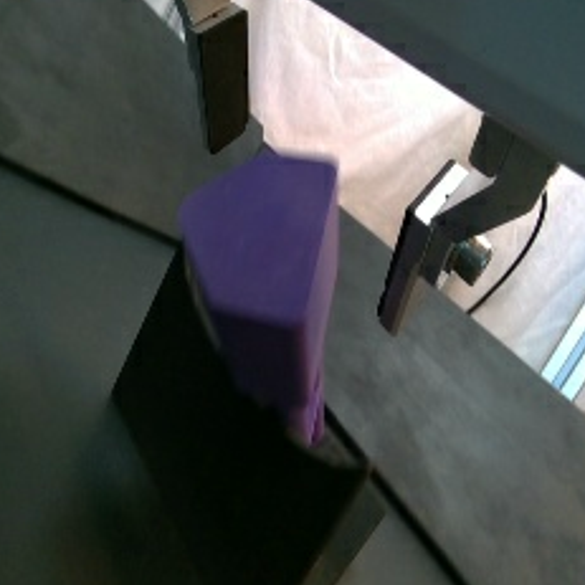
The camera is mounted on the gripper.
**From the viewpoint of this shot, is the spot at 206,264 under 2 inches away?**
No.

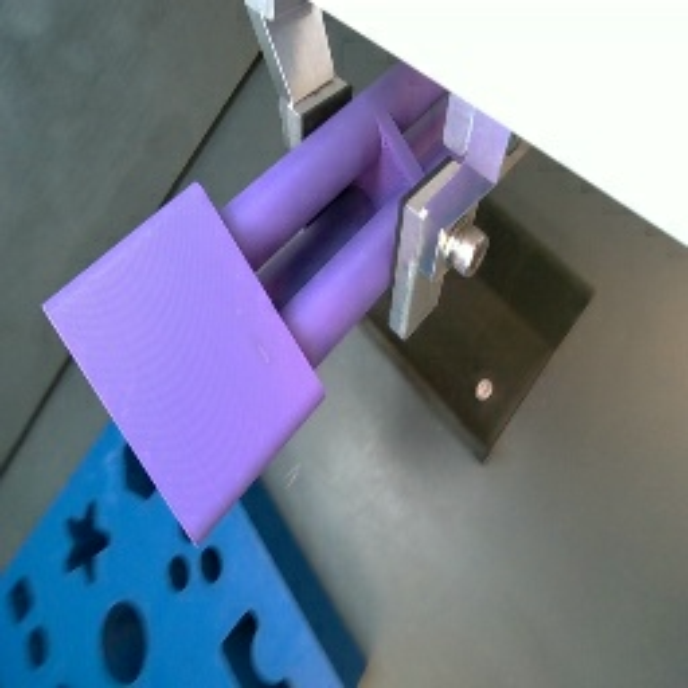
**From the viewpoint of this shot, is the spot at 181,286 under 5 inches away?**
Yes.

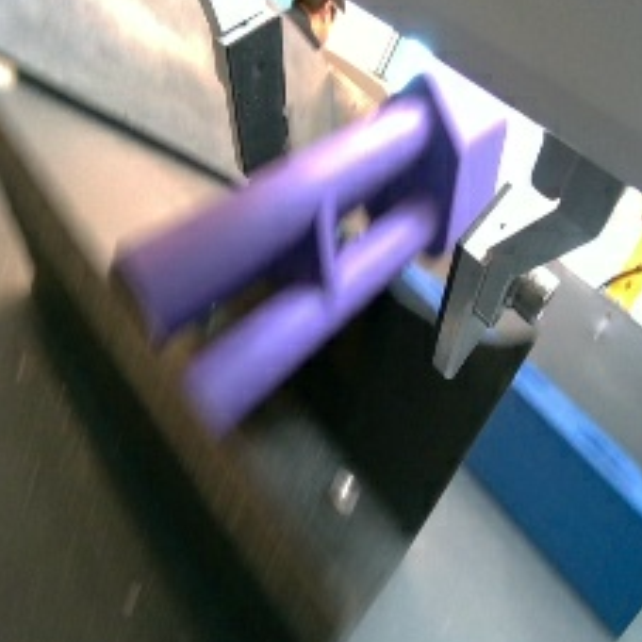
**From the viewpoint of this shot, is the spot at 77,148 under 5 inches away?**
No.

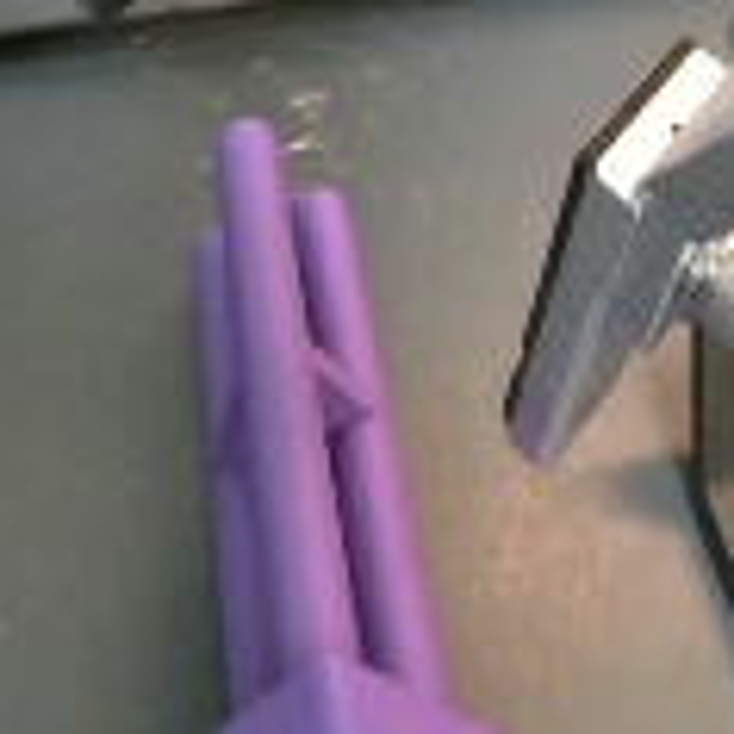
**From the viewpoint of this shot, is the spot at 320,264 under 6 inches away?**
No.

